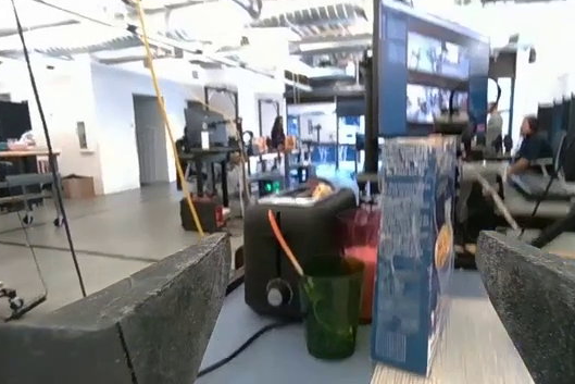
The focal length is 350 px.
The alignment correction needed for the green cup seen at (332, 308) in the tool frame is 0.003 meters left and 0.215 meters down.
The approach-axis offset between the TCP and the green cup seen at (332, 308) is 0.246 meters.
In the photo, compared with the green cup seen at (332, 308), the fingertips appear higher.
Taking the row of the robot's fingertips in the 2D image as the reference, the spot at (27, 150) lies above it.
